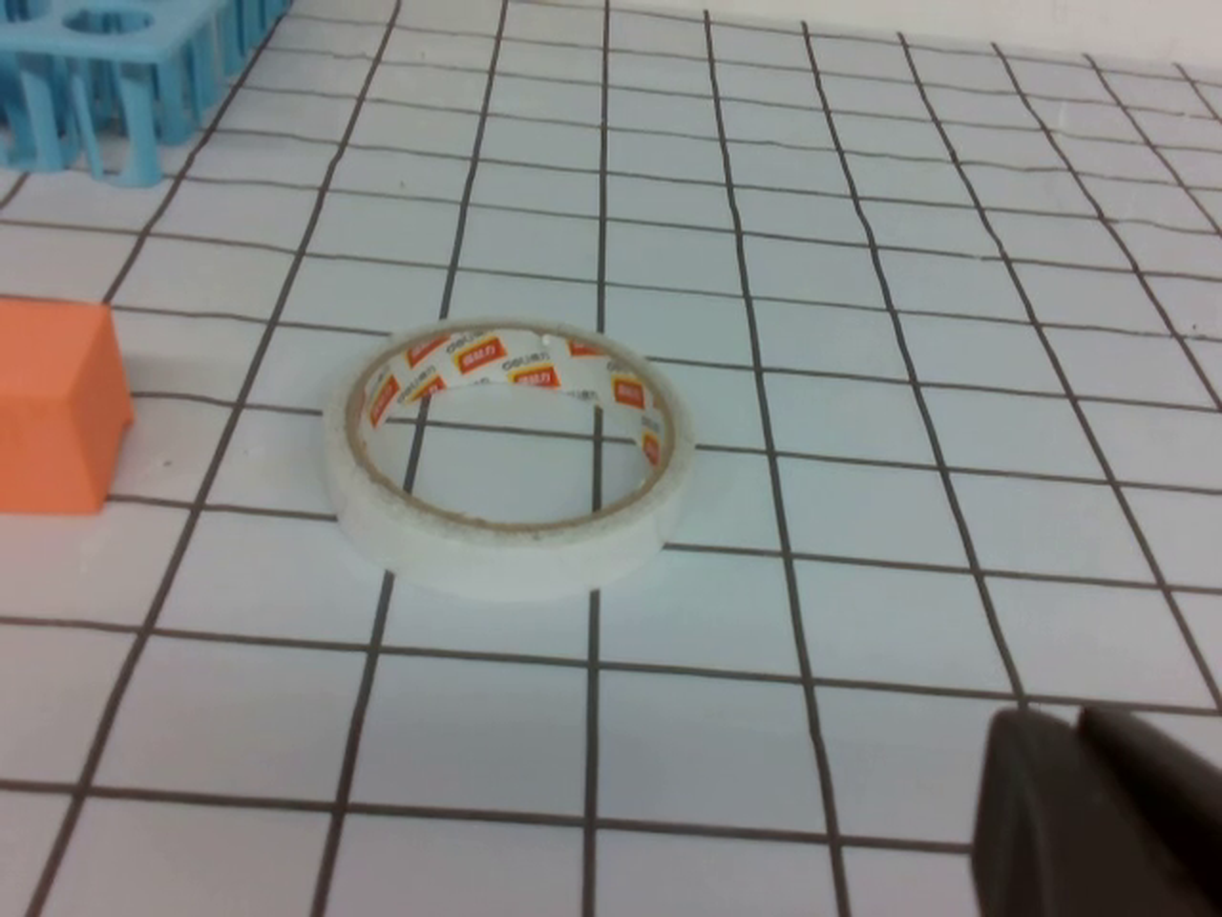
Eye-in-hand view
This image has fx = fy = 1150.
Prompt: would the tape roll located at (447, 553) be more than 60 millimeters across
A. Yes
B. No
Response: A. Yes

Prompt: How far does the orange cube located at (65, 402) sit from the tape roll located at (447, 553)?
A. 89 millimeters
B. 193 millimeters
C. 19 millimeters
D. 41 millimeters
Response: A. 89 millimeters

